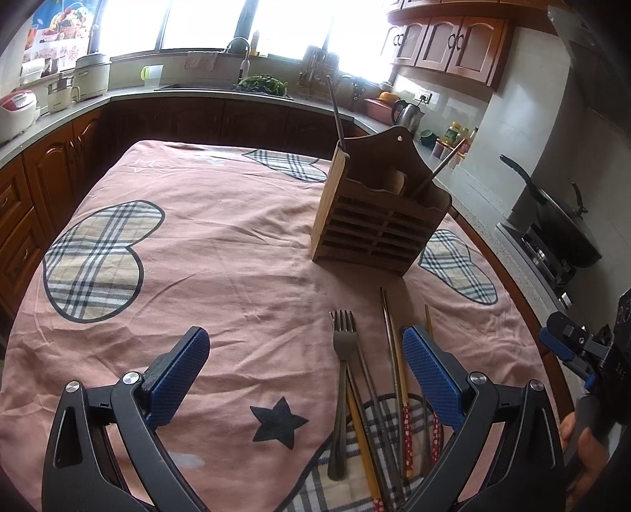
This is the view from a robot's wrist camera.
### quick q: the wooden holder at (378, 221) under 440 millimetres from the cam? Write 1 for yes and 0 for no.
1

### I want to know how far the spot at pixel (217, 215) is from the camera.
approx. 32.2 centimetres

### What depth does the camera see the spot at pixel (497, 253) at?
approx. 44.7 centimetres

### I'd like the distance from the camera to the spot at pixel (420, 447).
approx. 15.8 centimetres

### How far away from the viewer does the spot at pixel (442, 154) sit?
approx. 100.8 centimetres

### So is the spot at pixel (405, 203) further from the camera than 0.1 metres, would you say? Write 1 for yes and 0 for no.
1

